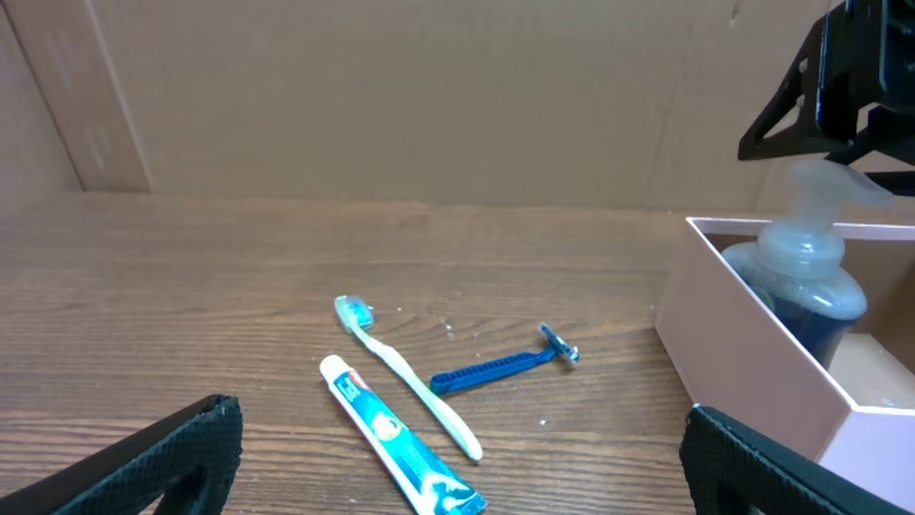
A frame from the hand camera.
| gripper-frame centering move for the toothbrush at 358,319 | Left: 3.3 inches, then down: 5.5 inches |
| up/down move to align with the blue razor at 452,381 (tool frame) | Down: 5.7 inches |
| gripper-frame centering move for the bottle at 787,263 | Right: 7.4 inches, then down: 1.8 inches |
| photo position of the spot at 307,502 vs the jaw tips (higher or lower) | Lower |
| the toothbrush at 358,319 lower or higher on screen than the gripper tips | Higher |
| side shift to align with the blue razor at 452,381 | Left: 0.2 inches |
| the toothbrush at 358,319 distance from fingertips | 11.7 inches |
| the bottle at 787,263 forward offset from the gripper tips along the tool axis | 6.5 inches |
